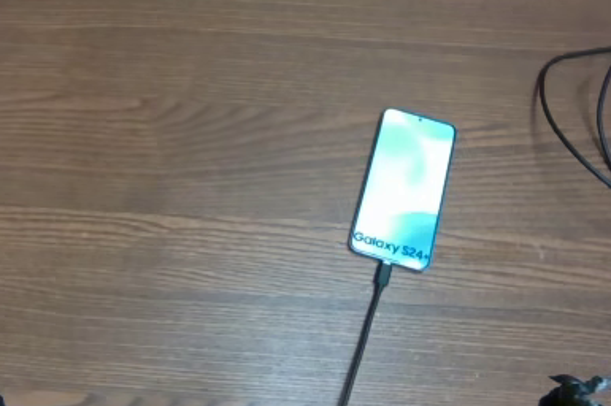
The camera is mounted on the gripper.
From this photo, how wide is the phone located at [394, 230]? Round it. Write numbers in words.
Three inches.
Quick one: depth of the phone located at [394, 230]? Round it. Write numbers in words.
Nineteen inches.
